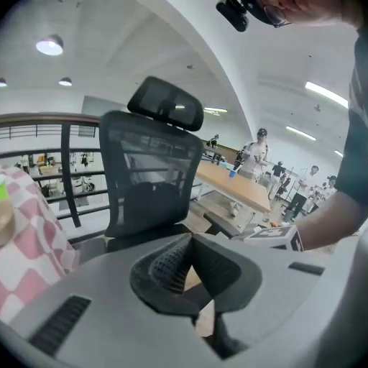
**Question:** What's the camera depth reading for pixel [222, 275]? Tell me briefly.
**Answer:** Roughly 0.062 metres from the viewpoint.

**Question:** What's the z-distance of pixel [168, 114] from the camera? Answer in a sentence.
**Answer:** The camera is 0.419 metres from pixel [168, 114].

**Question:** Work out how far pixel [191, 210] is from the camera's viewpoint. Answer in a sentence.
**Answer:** The depth is 1.725 metres.

